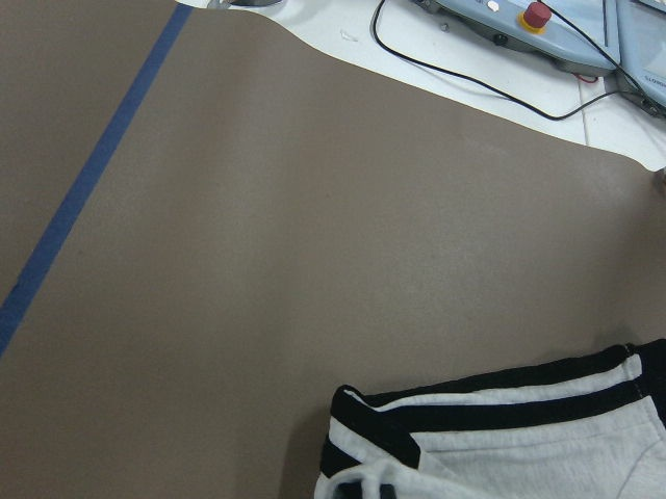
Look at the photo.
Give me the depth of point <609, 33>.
0.608m

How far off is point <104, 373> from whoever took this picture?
0.205m

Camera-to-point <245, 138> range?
0.283m

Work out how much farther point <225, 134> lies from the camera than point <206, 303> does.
0.049m

